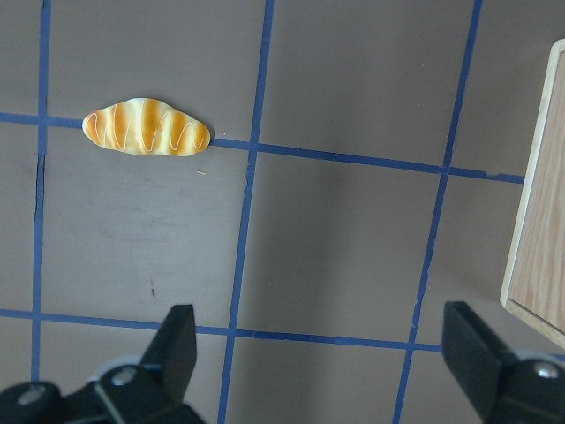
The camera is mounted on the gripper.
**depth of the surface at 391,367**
That's 54.1 cm.

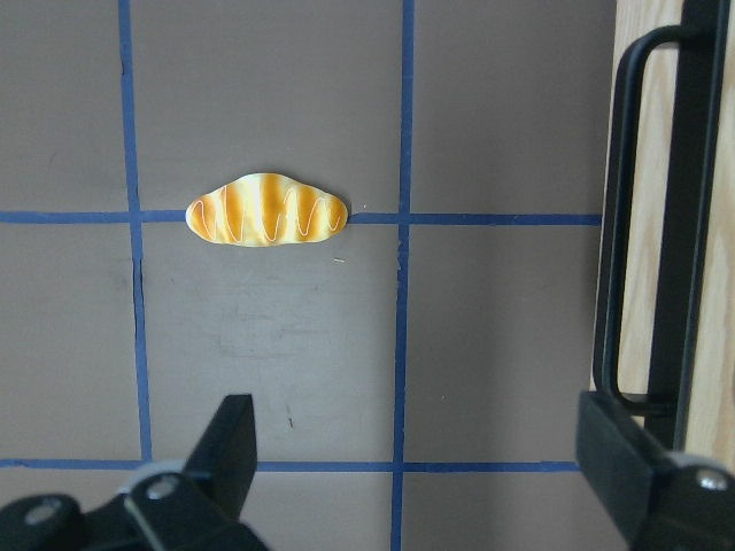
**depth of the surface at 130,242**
That's 46.7 cm.

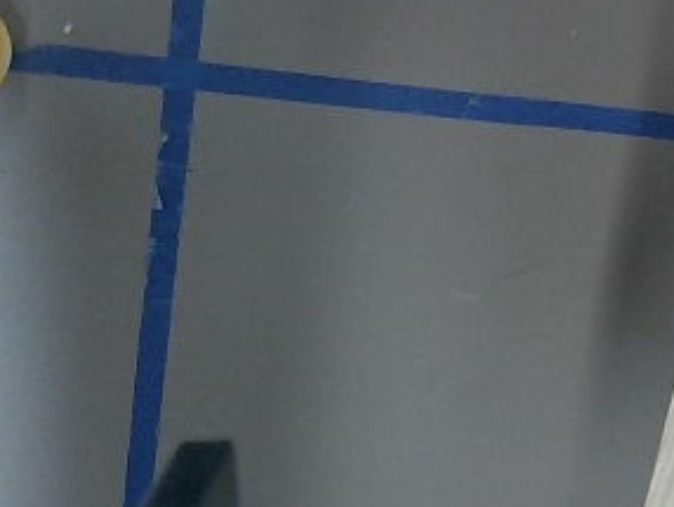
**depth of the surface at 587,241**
That's 39.8 cm.

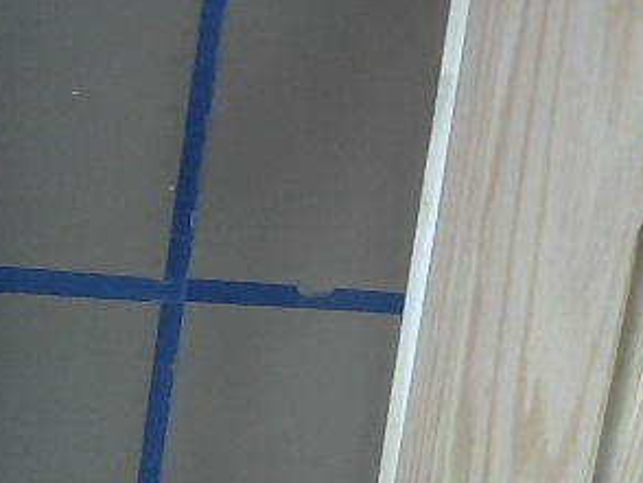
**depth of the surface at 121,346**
That's 39.7 cm.

